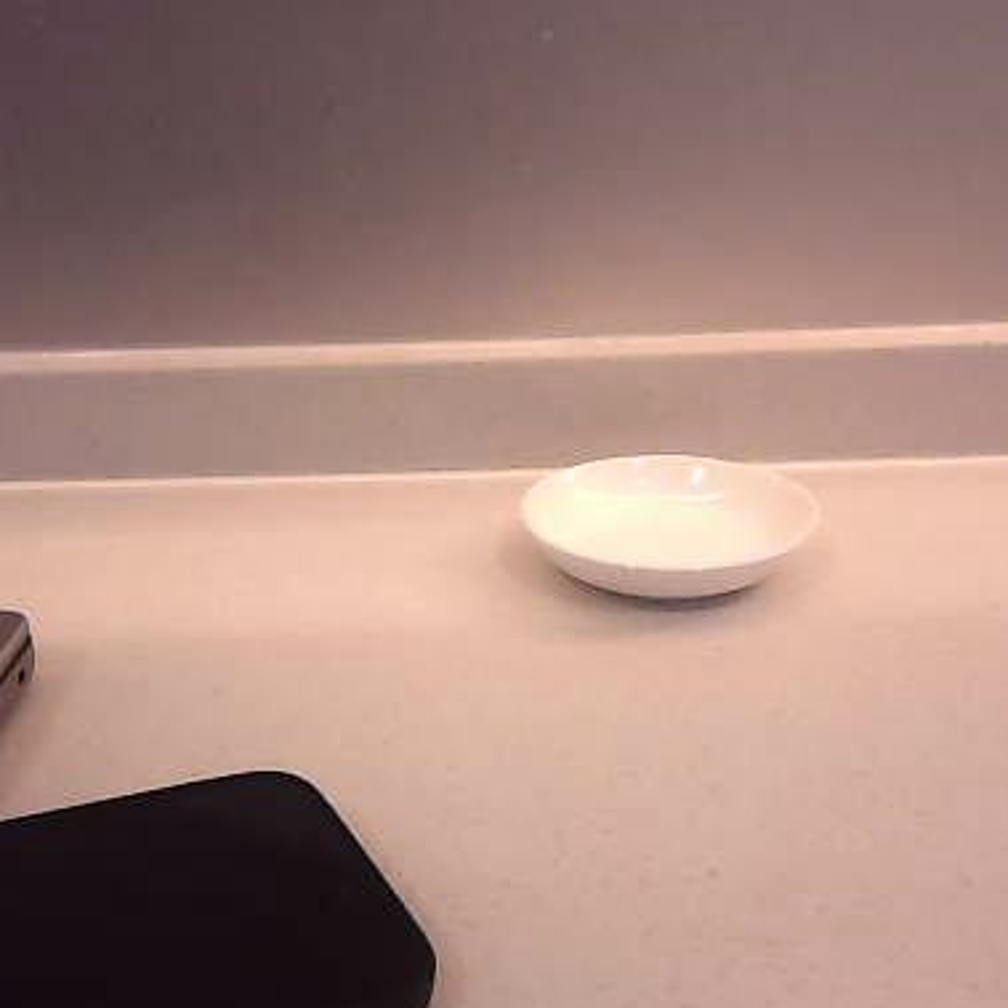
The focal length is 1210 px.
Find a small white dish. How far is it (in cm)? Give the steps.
Location: (639, 525)
Opposite edges: (527, 526), (815, 526)
Size in the image = 815 - 527 = 288 px
True size ≈ 9.8 cm
Distance from the camera = focal length · true size / size in the image = 1210 · 9.8 / 288 = 41.2 cm
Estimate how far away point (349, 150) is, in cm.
47.0
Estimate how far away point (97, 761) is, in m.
0.327
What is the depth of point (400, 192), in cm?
47.7
